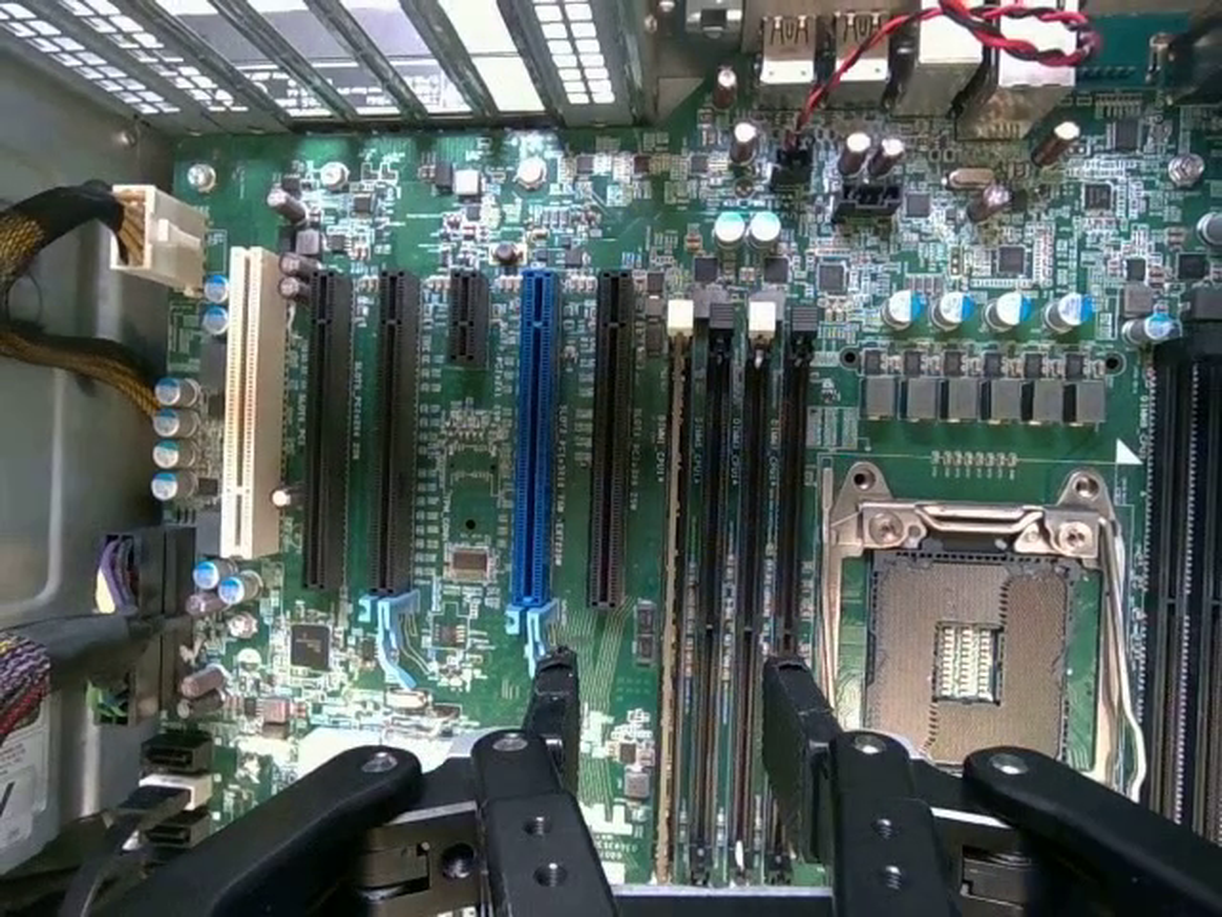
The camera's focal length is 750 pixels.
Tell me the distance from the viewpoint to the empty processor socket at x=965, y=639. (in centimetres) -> 20 cm.
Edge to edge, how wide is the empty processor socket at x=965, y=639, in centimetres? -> 5 cm.
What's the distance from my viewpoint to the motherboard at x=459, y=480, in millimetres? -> 214 mm.
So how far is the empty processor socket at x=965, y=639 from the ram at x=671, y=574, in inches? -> 3 in.
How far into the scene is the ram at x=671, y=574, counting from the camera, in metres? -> 0.20 m.
